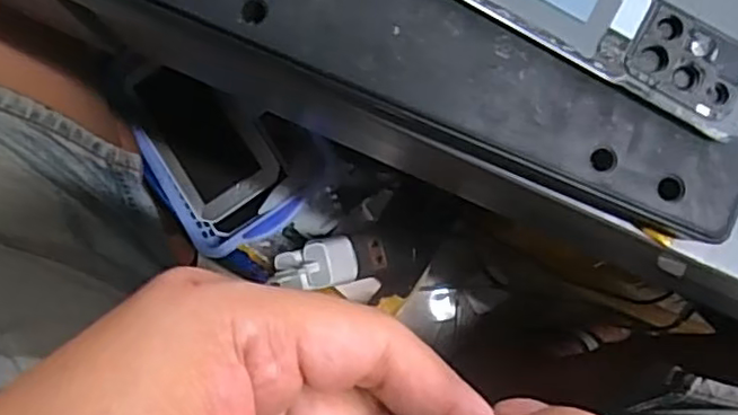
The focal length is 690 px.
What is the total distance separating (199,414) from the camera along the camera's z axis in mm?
145

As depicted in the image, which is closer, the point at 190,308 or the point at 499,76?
the point at 190,308

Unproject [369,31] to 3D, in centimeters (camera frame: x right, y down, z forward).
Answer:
(0.0, -4.6, 18.0)

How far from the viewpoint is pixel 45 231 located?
39.4 centimetres

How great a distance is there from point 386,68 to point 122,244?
29.3cm

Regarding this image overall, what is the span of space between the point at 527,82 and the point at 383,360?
0.269ft

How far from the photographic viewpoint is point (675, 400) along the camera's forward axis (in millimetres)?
490

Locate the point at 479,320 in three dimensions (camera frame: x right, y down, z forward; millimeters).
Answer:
(146, 150, 911)

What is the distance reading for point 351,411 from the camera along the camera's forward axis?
17.7 centimetres

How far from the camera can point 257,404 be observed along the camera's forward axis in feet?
0.523

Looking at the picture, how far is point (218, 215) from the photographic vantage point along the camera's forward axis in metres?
0.659

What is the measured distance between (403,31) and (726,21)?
0.087 meters

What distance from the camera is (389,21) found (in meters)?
0.181

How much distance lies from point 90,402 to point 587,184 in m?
0.131

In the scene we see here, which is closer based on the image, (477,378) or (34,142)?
(34,142)

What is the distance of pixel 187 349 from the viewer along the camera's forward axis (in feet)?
0.482

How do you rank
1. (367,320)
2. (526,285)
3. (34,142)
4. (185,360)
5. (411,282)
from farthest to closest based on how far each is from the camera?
(526,285), (411,282), (34,142), (367,320), (185,360)

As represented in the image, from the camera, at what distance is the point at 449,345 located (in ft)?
2.981

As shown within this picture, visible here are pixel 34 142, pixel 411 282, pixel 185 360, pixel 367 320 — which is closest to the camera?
pixel 185 360

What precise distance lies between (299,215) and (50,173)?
344 mm

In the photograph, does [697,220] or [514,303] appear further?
[514,303]

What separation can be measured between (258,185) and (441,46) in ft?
1.600

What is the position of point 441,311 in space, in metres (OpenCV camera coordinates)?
(0.097, 0.139, 0.915)
